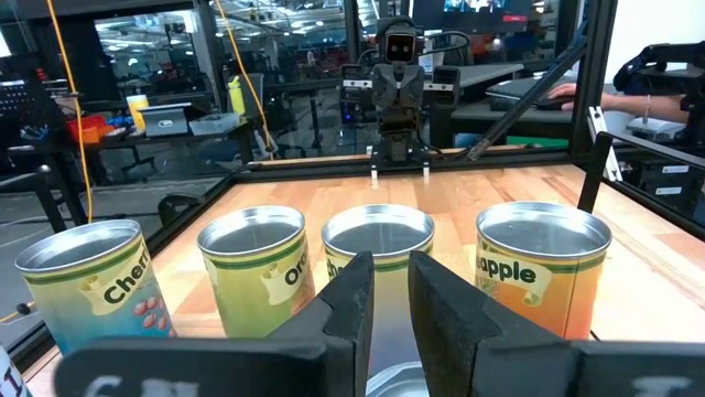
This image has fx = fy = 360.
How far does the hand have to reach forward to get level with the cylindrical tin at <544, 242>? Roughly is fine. 9cm
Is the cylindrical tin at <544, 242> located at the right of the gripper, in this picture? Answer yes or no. yes
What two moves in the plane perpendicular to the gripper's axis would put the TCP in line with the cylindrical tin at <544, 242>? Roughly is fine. 10cm right; 4cm down
